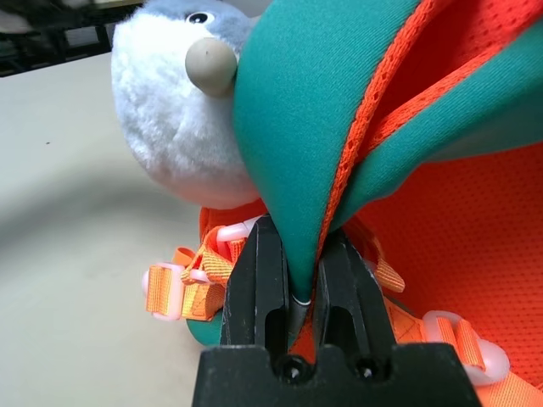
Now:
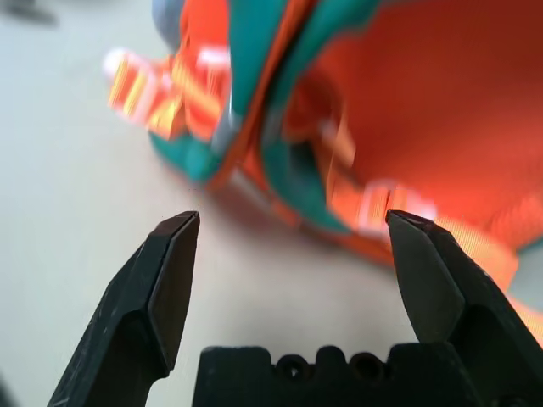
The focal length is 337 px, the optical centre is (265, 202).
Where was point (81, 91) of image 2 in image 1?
[99, 284]
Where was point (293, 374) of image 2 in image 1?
on the gripper
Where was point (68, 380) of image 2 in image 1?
on the gripper
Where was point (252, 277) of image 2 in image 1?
out of view
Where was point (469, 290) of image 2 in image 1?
on the gripper
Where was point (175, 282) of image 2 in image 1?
on the gripper
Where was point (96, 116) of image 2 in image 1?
[113, 307]
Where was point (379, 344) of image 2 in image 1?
out of view
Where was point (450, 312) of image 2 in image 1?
on the gripper
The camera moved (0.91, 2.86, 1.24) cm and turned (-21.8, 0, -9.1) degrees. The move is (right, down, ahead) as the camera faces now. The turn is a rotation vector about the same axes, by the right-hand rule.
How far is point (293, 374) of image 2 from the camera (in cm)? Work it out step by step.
Same point in image 1: it moves with the camera, so can't triangulate
Estimated depth ≈ 6.2 cm
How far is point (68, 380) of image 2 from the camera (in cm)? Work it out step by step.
Same point in image 1: it moves with the camera, so can't triangulate
Estimated depth ≈ 6.1 cm
